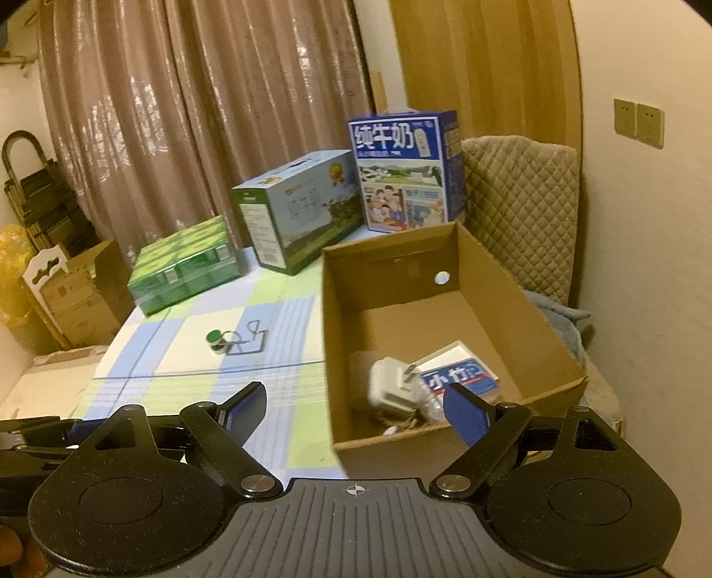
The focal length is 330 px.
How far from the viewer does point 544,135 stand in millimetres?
683

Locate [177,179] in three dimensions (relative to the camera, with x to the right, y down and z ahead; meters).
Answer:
(-0.936, -0.677, 1.484)

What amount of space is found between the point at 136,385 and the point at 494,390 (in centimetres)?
57.8

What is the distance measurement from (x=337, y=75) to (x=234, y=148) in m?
0.599

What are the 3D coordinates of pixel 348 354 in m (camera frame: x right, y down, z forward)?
(-0.010, 0.066, 0.469)

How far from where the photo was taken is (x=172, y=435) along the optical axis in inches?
3.14

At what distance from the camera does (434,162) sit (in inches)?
23.32

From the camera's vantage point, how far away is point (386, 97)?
3.017 feet

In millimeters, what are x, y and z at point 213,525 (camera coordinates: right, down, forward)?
(-24, 36, 43)

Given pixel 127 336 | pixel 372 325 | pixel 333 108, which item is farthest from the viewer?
pixel 333 108

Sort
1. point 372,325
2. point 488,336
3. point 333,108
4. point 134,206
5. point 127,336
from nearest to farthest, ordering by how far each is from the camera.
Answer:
point 488,336
point 372,325
point 127,336
point 333,108
point 134,206

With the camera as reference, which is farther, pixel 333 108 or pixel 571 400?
pixel 333 108

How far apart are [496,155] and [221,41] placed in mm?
1376

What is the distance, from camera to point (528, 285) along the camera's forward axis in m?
0.845

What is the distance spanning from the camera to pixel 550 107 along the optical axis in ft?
2.090

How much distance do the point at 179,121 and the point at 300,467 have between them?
65.39 inches

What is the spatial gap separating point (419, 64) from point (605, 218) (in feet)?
2.031

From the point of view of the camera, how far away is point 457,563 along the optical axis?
3.7cm

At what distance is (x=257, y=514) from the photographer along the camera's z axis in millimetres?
48

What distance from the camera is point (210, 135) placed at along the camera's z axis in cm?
132.2

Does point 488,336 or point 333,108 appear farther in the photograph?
point 333,108

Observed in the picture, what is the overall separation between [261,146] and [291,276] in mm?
1105

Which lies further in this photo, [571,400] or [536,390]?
[536,390]
